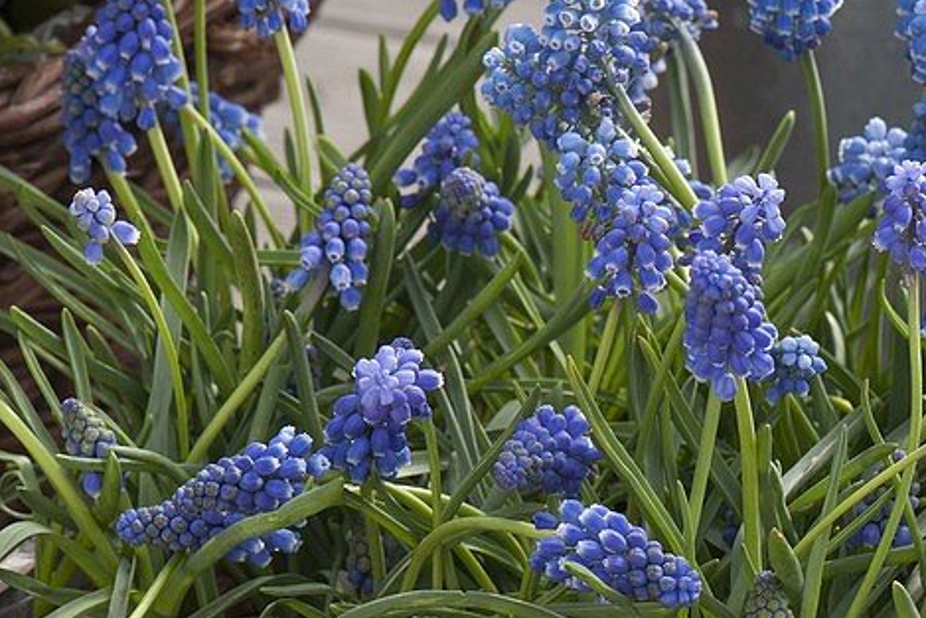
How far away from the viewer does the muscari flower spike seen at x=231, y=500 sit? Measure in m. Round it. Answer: 1.2 m
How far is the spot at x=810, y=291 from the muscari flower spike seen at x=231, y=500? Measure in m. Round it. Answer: 0.2 m
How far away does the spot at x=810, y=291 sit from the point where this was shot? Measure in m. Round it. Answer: 1.3 m
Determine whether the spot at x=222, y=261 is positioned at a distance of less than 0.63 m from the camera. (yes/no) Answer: No
